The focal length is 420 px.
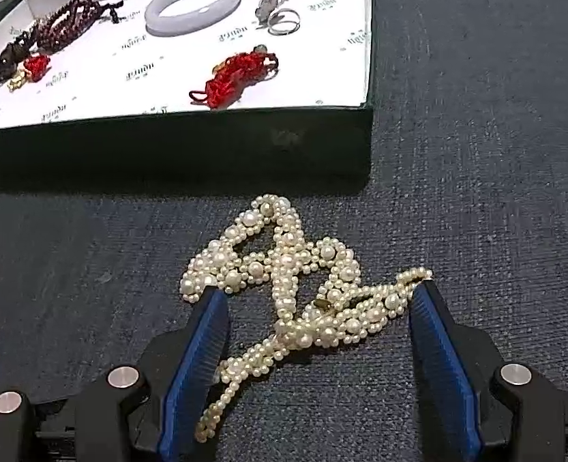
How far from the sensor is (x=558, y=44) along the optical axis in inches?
7.38

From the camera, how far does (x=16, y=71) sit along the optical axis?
258mm

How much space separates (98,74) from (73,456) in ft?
0.738

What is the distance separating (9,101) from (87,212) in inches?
5.96

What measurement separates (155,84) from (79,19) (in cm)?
14.3

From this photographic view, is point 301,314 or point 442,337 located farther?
point 301,314

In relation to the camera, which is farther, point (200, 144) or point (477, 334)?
point (200, 144)

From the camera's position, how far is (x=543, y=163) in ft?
0.472

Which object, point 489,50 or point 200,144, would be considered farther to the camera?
point 489,50

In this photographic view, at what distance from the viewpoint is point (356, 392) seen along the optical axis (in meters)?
0.113

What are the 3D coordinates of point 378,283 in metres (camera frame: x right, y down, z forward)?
(0.030, 0.017, 0.130)

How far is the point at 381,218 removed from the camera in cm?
14.3

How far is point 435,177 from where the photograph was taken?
14.9 centimetres

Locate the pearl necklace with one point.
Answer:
(301,279)

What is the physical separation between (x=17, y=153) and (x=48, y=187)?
2.3cm

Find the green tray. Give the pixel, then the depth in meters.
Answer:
(151,149), 0.154 meters

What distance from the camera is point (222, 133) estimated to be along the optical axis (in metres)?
0.141

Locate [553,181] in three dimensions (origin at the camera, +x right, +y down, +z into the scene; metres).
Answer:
(0.105, -0.018, 0.138)

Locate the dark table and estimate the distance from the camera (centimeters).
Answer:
(552,211), 13.2 centimeters

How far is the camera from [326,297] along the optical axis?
124 millimetres
